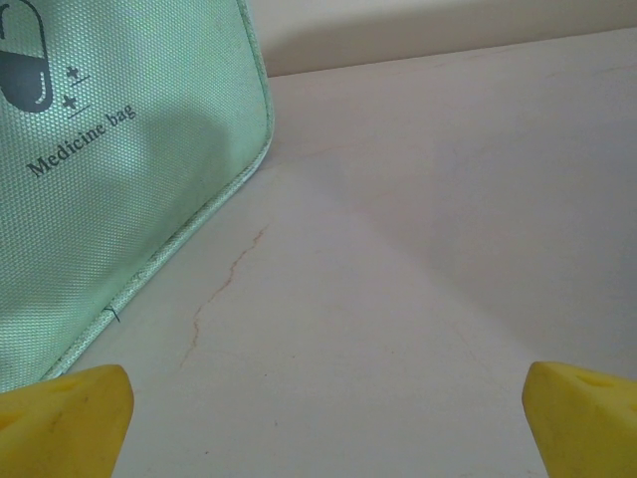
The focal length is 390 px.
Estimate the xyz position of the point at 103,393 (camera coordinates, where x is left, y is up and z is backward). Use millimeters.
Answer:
(47, -34, -84)

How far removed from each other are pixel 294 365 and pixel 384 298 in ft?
0.182

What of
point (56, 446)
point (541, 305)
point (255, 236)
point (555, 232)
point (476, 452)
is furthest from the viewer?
point (255, 236)

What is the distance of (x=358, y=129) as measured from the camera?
31.0 cm

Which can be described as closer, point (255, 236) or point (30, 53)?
point (30, 53)

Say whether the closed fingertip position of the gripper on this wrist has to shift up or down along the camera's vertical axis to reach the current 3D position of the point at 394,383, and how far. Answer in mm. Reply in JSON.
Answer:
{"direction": "down", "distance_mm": 27}

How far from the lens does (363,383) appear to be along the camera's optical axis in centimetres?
16.9

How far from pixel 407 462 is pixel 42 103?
206 millimetres

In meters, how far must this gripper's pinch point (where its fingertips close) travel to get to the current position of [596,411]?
0.054

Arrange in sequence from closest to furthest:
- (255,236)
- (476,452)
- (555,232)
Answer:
1. (476,452)
2. (555,232)
3. (255,236)

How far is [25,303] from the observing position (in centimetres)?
17.4

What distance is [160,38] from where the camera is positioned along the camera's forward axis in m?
0.202

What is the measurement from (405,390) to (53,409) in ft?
0.427

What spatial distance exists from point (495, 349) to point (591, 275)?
64 mm

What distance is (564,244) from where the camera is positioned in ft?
0.655

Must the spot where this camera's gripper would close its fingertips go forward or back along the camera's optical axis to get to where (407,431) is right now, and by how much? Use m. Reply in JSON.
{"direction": "forward", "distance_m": 0.059}

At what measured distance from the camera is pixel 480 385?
0.159m

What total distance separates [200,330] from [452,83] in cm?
28.4

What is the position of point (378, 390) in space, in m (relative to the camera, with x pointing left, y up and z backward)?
(-0.025, -0.065, -0.166)

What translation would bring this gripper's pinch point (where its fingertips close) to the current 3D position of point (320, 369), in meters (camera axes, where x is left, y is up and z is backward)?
(0.001, -0.025, -0.083)

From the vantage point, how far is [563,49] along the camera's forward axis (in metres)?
0.341

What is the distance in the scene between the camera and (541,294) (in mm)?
183

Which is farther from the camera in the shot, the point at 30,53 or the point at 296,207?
the point at 296,207

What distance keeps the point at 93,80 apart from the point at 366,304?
0.547 ft

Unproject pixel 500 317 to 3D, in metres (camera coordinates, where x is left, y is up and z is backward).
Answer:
(-0.083, -0.036, -0.179)

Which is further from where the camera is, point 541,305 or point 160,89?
point 160,89

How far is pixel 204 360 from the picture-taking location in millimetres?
191
